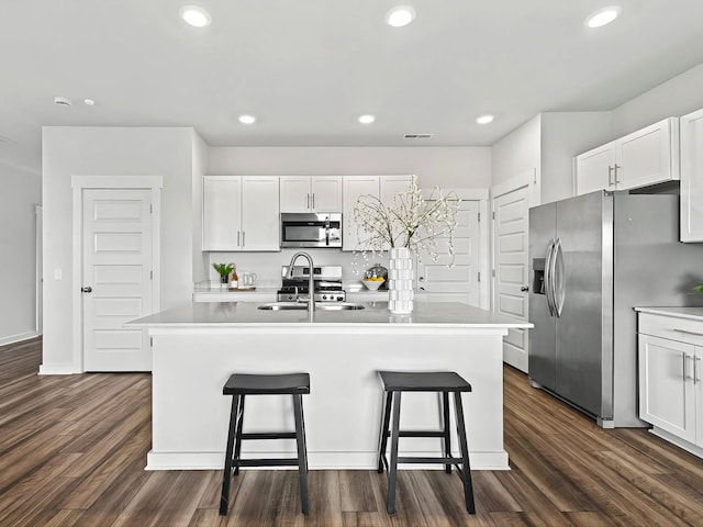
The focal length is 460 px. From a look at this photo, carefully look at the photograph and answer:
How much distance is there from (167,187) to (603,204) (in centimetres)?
407

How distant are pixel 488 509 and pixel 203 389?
5.26 ft

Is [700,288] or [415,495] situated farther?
[700,288]

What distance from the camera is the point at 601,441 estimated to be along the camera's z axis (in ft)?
9.80

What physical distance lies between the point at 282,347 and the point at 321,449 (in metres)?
0.62

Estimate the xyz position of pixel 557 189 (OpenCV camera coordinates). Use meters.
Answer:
(2.00, -0.72, 4.43)

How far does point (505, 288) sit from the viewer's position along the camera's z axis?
530cm

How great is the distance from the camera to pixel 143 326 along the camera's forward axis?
2.40 meters

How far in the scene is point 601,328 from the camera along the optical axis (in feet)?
10.6

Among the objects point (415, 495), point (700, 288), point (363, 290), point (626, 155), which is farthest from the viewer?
point (363, 290)

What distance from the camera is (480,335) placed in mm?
2586

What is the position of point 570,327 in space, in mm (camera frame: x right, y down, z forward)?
(1719, 504, 3582)

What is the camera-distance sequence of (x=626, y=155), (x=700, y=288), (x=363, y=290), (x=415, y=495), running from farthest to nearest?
1. (x=363, y=290)
2. (x=626, y=155)
3. (x=700, y=288)
4. (x=415, y=495)

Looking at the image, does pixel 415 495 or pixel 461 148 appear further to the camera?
pixel 461 148

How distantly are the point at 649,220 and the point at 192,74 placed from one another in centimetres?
352

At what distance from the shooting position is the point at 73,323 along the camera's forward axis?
4.82 m

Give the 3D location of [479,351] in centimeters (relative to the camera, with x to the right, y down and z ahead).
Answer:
(73, 50, 260)

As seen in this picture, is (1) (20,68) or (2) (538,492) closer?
(2) (538,492)

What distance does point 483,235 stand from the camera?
5723 millimetres

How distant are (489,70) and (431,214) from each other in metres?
1.48

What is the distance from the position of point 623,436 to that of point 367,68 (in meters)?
3.16

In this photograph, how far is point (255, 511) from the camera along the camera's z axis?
7.01ft

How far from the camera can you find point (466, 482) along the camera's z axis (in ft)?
7.04
